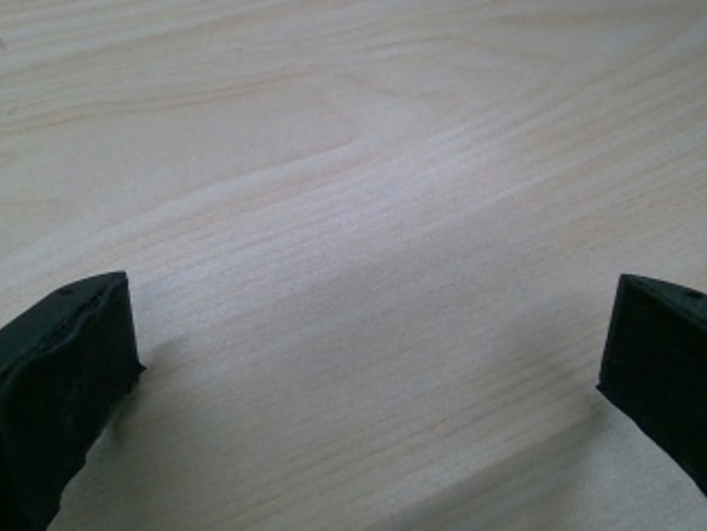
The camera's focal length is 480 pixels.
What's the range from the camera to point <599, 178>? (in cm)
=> around 12.8 centimetres
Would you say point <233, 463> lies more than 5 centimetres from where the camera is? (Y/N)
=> Y
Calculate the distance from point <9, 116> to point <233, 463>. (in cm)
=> around 10.8 centimetres
